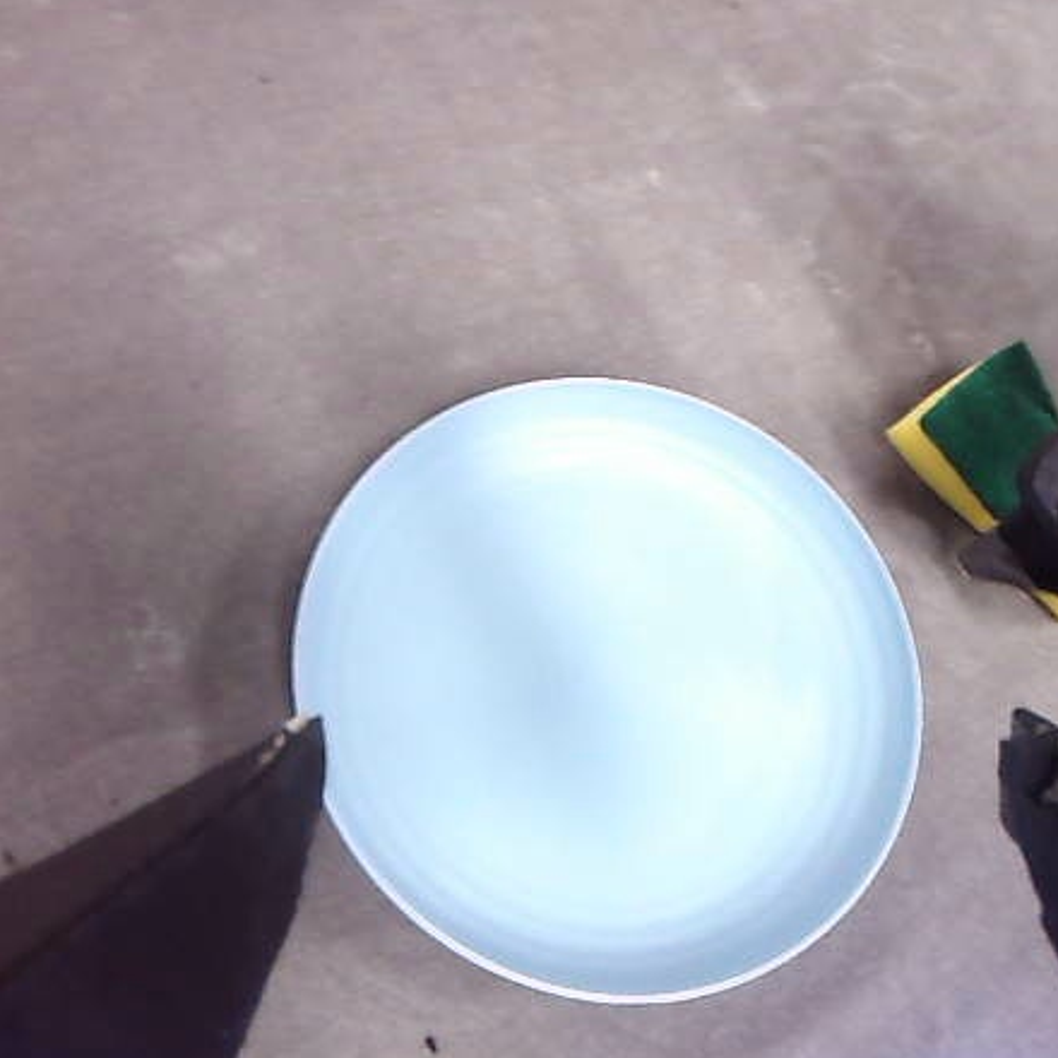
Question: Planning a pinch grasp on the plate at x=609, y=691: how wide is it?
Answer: 20 centimeters

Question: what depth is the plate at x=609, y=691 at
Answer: 36 centimeters

